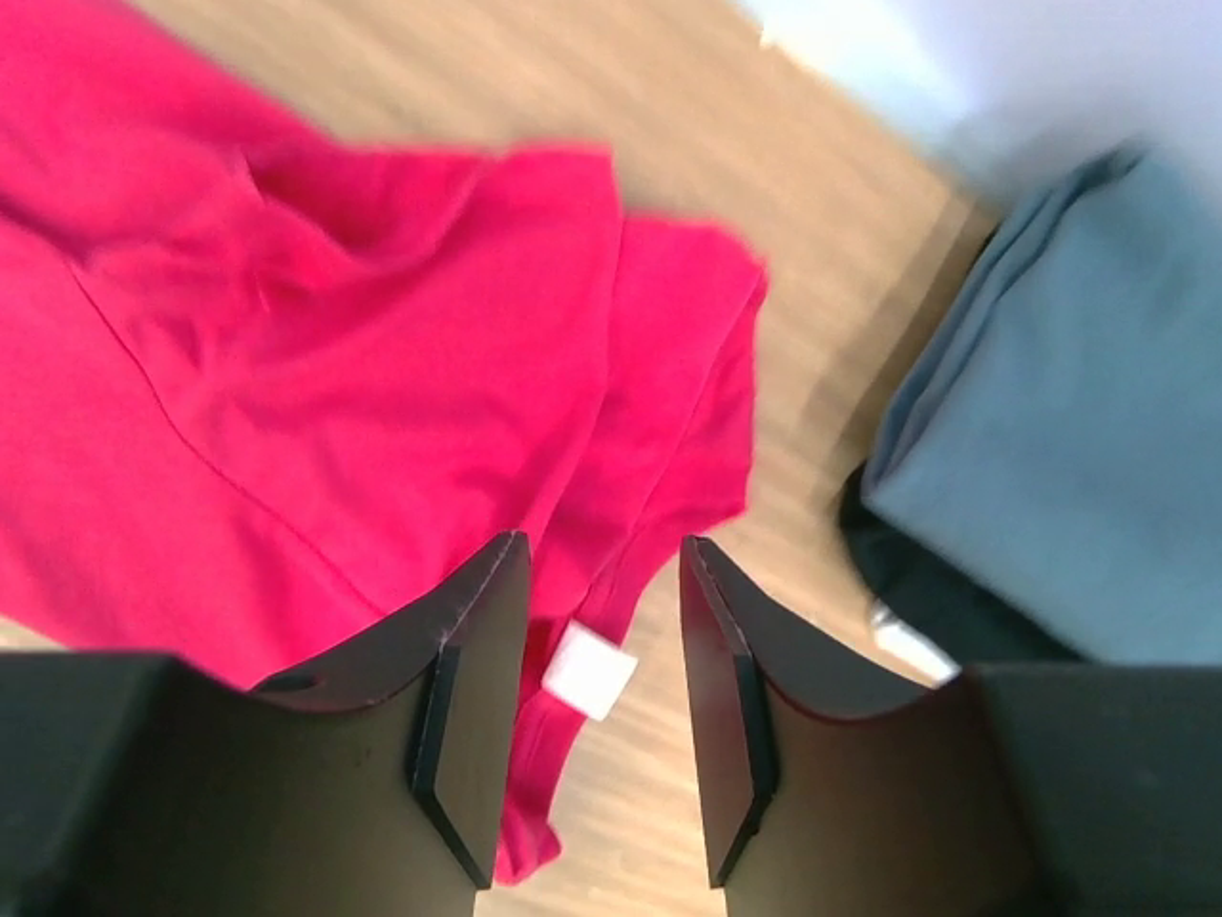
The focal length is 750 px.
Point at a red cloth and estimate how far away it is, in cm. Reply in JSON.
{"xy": [302, 363], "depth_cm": 25.8}
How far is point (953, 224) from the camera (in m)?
0.350
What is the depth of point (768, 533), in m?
0.332
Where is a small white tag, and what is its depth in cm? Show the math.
Position in the image: (587, 677)
Edges: (555, 652), (620, 693)
Span in the image = √((620 − 555)² + (693 − 652)²) = 77 px
Physical span ≈ 2.8 cm
Distance = focal length × physical span / span in the image = 750 × 2.8 / 77 = 27.3 cm
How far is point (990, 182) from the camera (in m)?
0.360
